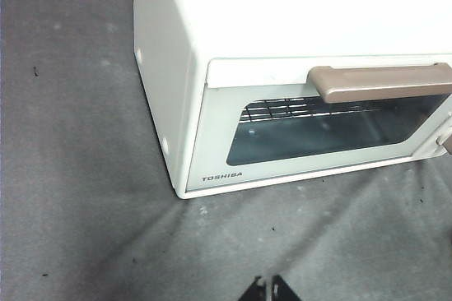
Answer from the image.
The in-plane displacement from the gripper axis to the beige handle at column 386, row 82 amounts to 8.6 centimetres right and 5.5 centimetres up.
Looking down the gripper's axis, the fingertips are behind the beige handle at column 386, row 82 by 17.3 centimetres.
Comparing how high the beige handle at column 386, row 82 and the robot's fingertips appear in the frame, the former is higher.
